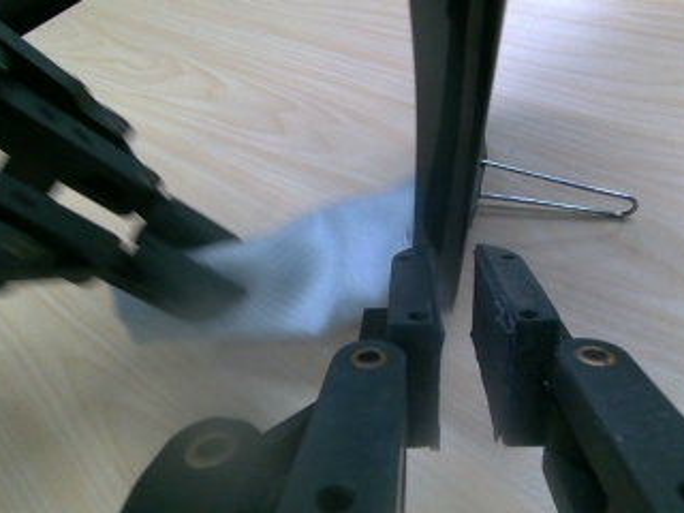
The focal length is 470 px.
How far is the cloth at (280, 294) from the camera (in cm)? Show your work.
Actual size ≈ 3.8 cm
Edges: (261, 238), (295, 339)
Size in the image = √((295 − 261)² + (339 − 238)²) = 107 px
Depth = focal length × actual size ÷ size in the image = 470 × 3.8 ÷ 107 = 16.7 cm
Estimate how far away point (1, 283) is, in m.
0.127
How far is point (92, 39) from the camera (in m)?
0.417
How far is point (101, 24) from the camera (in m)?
0.432
